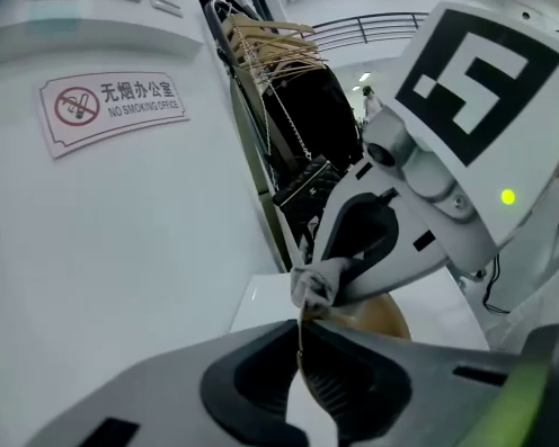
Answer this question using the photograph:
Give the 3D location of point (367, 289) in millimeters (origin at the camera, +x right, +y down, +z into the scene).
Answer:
(57, 43, 96)

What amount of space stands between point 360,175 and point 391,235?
5.0 centimetres

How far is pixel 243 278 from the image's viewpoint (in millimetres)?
371

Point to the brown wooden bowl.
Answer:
(374, 318)

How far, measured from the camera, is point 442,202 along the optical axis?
5.4 cm

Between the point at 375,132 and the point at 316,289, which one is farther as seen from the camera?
the point at 316,289

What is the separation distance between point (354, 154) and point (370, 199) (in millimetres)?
1026

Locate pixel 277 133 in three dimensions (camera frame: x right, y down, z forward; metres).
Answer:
(-0.008, -0.246, 0.442)

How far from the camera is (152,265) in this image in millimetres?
206

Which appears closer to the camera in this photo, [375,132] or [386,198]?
[375,132]

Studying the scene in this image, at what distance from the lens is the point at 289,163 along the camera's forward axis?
0.469m

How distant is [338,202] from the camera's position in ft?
0.416

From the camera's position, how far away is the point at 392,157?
67mm

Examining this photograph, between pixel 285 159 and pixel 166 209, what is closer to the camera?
pixel 166 209

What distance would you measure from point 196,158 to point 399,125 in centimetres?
34.9

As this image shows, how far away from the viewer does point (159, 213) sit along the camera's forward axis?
23.4cm

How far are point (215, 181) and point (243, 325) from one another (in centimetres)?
29.8

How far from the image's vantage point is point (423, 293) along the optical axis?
201mm
